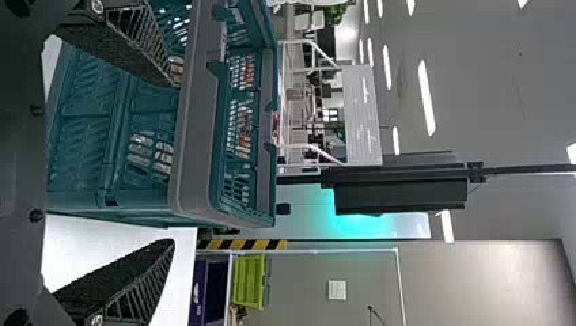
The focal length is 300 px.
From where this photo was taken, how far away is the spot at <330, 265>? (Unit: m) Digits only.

2.175

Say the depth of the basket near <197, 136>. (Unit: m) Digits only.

0.337

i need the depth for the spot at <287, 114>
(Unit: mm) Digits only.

1806

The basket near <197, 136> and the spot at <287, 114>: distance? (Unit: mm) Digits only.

1493

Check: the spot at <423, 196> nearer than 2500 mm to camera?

Yes

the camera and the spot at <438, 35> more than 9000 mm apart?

No

